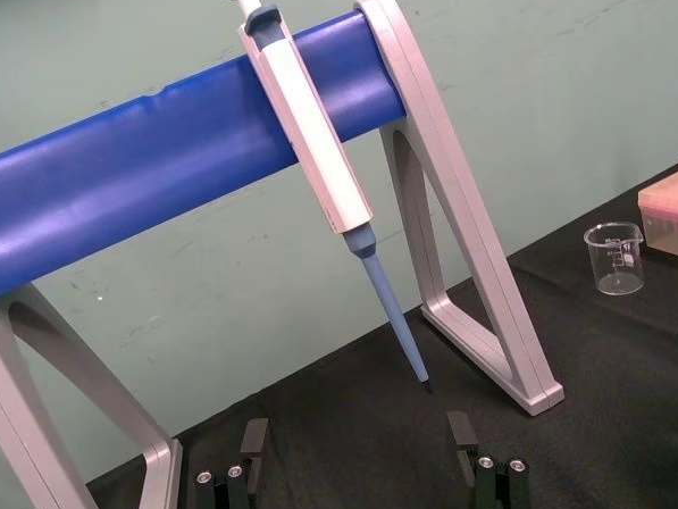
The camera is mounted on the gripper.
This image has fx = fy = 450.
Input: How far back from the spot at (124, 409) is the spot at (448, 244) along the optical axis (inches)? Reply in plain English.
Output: 17.0 in behind.
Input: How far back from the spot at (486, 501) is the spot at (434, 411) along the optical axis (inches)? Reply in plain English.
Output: 7.8 in behind.
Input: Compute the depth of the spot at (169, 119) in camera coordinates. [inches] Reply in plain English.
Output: Looks like 9.8 in.
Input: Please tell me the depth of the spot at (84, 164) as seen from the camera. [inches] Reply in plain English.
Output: I'd estimate 9.6 in.
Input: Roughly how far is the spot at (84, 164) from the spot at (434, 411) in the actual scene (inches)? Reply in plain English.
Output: I get 10.8 in.
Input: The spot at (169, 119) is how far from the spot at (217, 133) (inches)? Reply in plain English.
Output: Close to 1.0 in.
